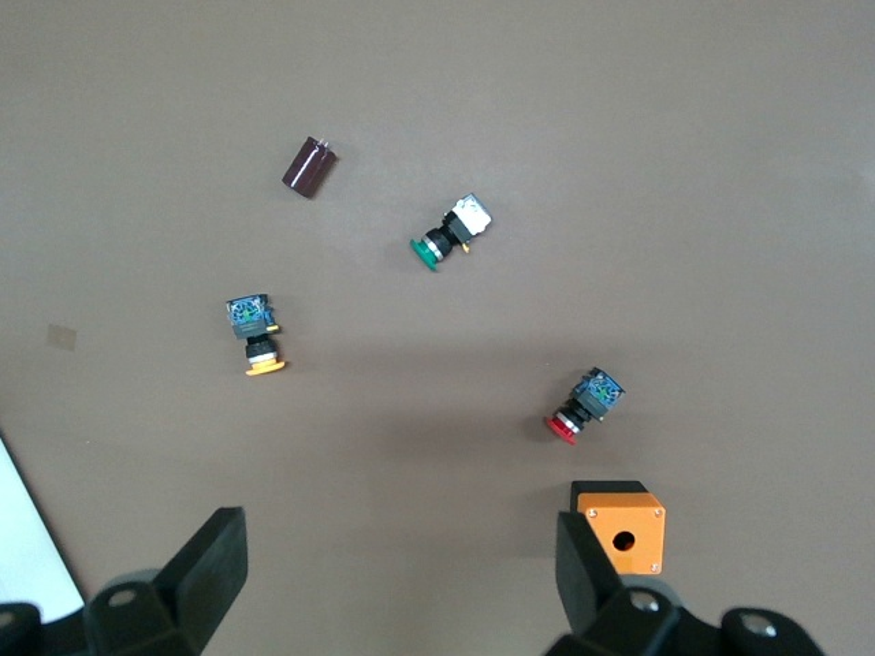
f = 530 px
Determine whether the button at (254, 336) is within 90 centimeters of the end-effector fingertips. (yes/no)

Yes

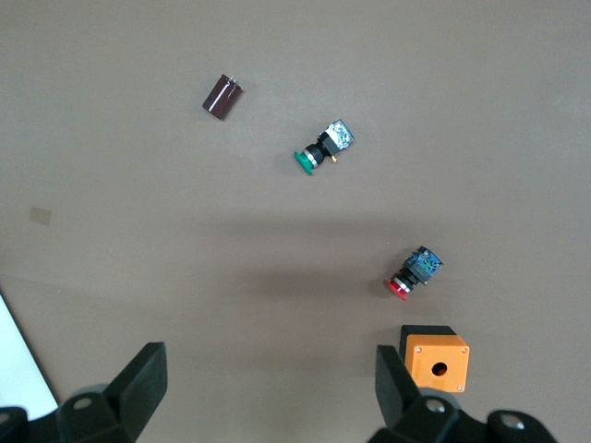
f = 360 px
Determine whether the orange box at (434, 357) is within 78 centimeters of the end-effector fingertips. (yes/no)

Yes

